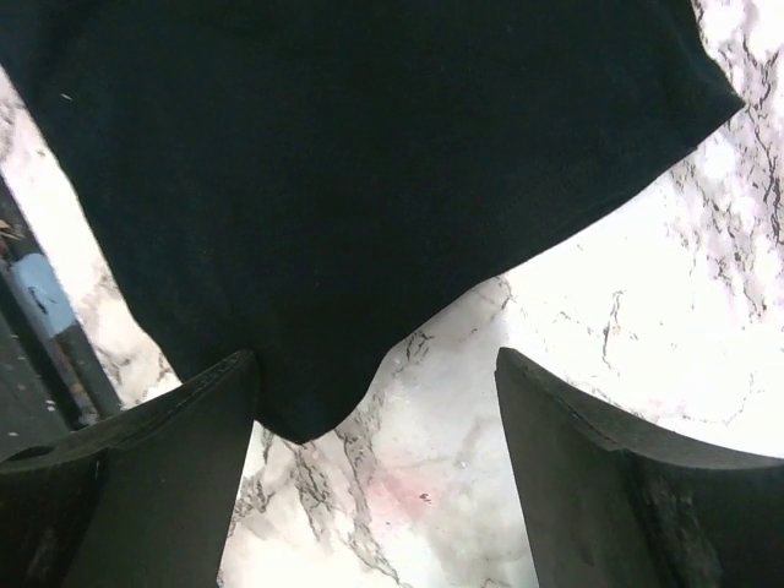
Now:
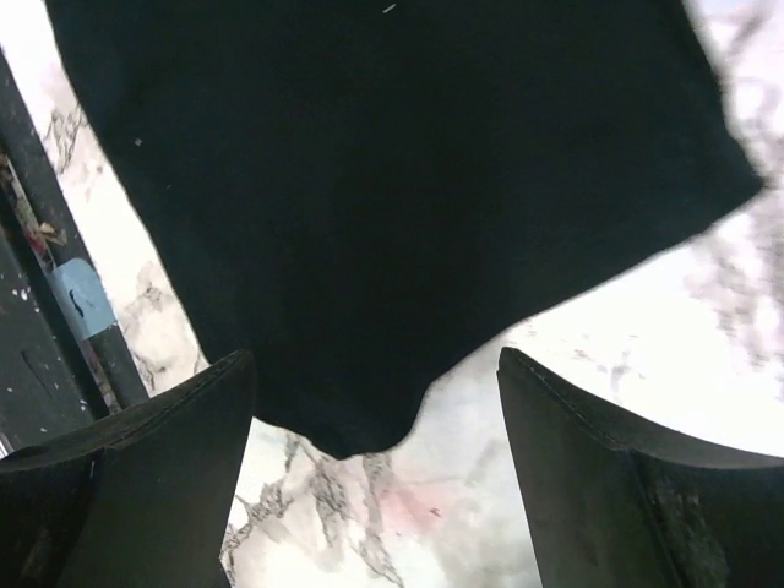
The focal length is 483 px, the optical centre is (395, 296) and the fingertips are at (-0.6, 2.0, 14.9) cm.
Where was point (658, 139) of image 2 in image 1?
[621, 61]
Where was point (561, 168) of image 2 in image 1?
[516, 103]
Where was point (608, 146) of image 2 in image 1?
[565, 74]
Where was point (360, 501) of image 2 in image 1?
[345, 490]
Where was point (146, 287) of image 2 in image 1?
[101, 275]
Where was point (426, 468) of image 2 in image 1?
[411, 451]
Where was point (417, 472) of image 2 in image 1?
[401, 455]
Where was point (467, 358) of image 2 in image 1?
[436, 320]
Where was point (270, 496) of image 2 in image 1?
[250, 490]
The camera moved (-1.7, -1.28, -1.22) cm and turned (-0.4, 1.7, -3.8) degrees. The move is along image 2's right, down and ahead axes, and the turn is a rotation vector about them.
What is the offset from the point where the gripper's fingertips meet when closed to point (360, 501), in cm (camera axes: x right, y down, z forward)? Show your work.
In image 1: (345, 490)
Lens distortion: small
Corrected for the turn = (345, 490) rotated by (0.4, -1.7, 3.8) degrees = (318, 483)
Parallax in x = 318 − 360 = -42 px
Pixels from centre = 318 − 395 = -77 px
Depth = (focal length × move right − pixels from centre × move ahead) / parallax = (483 × (-1.7) − (-77) × (-1.22)) / (-42) = (-821.1 − 93.94) / (-42) = -915.04 / (-42) = 21.8 cm
Right of the camera = (x − centre x) × depth / focal length = (360 − 395) × 21.8 / 483 = -1.6 cm
Down from the camera = (y − centre y) × depth / focal length = (501 − 296) × 21.8 / 483 = 9.3 cm
Offset = (right, down, depth) − fingertips = (-1.6, 9.3, 21.8) − (-0.6, 2.0, 14.9) = (-1.0, 7.3, 6.9) cm
Between the fingers? no
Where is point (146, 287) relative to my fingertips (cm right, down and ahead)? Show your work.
In image 1: (101, 275)
Lens distortion: small
Corrected for the turn = (101, 275) rotated by (0.4, -1.7, 3.8) degrees = (83, 251)
Parallax in x = 83 − 146 = -63 px
Pixels from centre = 83 − 395 = -312 px
Depth = (focal length × move right − pixels from centre × move ahead) / parallax = (483 × (-1.7) − (-312) × (-1.22)) / (-63) = (-821.1 − 380.64) / (-63) = -1201.74 / (-63) = 19.1 cm
Right of the camera = (x − centre x) × depth / focal length = (146 − 395) × 19.1 / 483 = -9.8 cm
Down from the camera = (y − centre y) × depth / focal length = (287 − 296) × 19.1 / 483 = -0.4 cm
Offset = (right, down, depth) − fingertips = (-9.8, -0.4, 19.1) − (-0.6, 2.0, 14.9) = (-9.2, -2.4, 4.2) cm
Between the fingers? no
